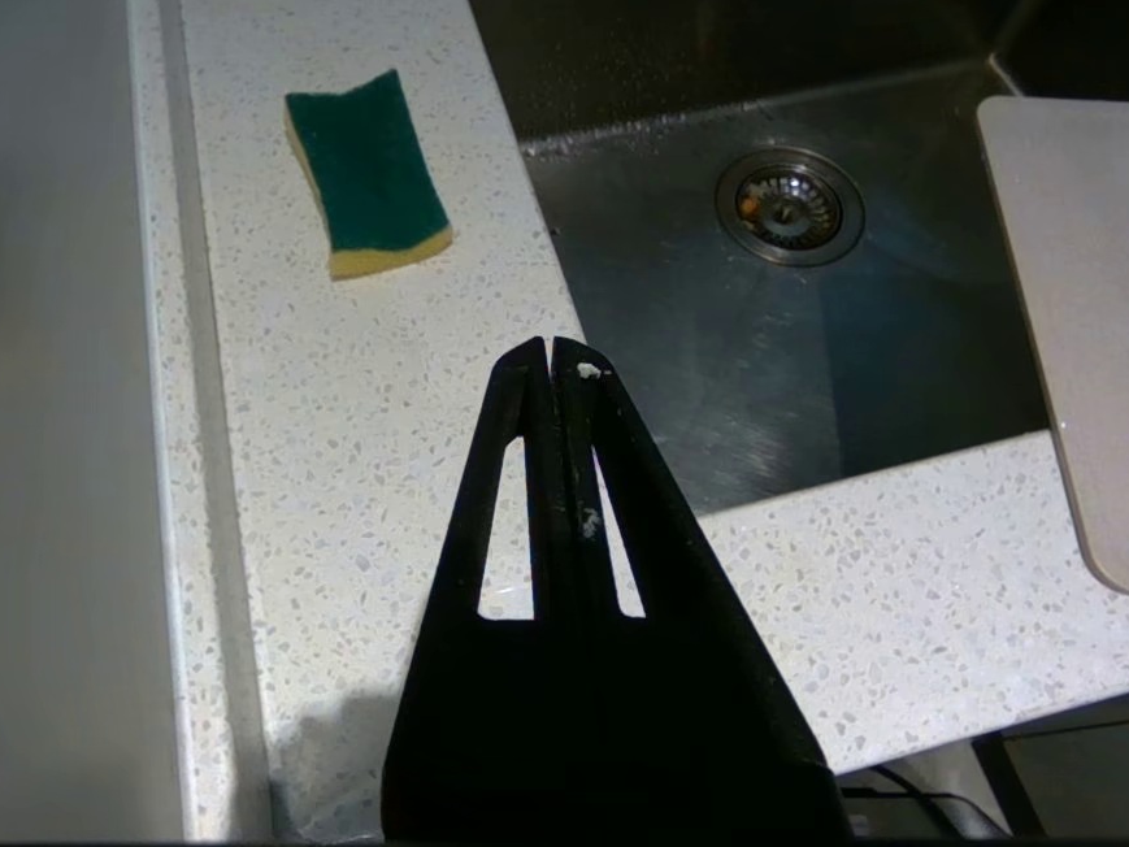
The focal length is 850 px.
Prompt: In a depth visualization where nearer surfaces are drawn brighter, which would appear darker, the sponge at (346,126) or the drain at (790,204)?
Response: the drain

Prompt: Would moving the sponge at (346,126) rightward in the camera view bring it horizontally closer to the drain at (790,204)?
Response: yes

Prompt: If the camera rolled a full turn around its lens axis, which side of the image would the sponge at (346,126) be on, right or left?
Response: left

Prompt: Would turning the camera left swing it away from or toward the drain at (790,204)?
Response: away from

